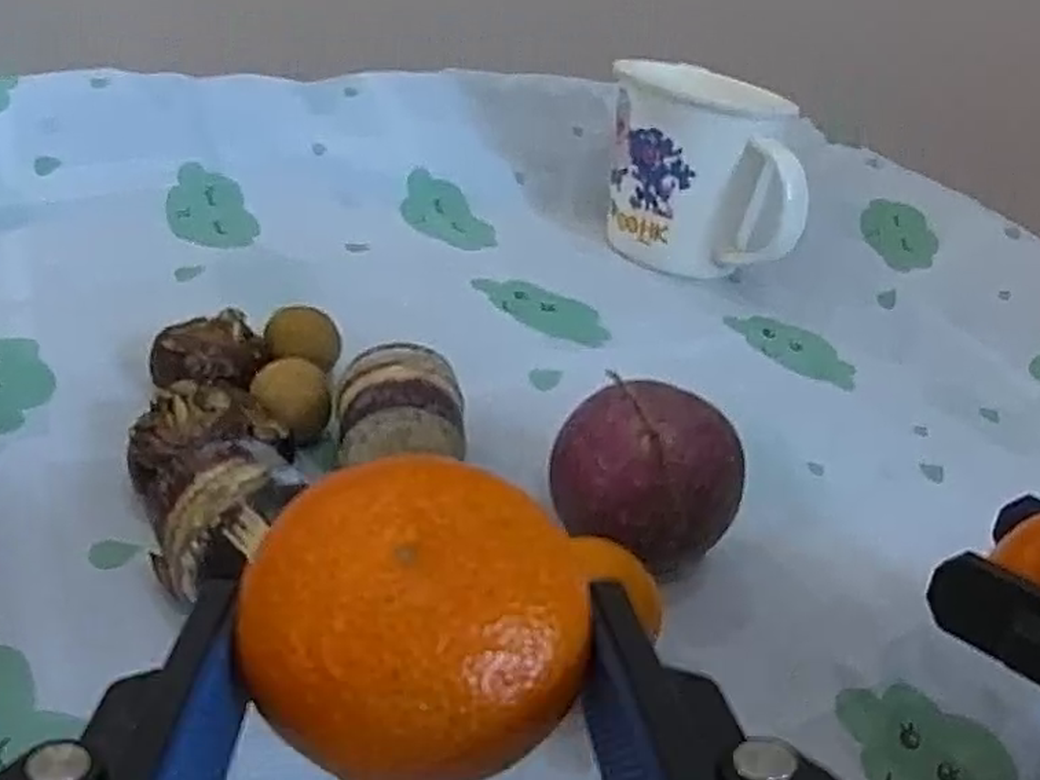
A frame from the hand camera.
Operator: I'm about to grab the large orange mandarin at (409, 605). How wide is it?
Robot: Roughly 4.4 cm
Operator: which is nearer, the large orange mandarin at (409, 605) or the purple round fruit at (645, 464)
Robot: The large orange mandarin
Operator: Where along the depth axis is the white mug at (699, 165), counting from the camera?
Robot: Roughly 37.5 cm
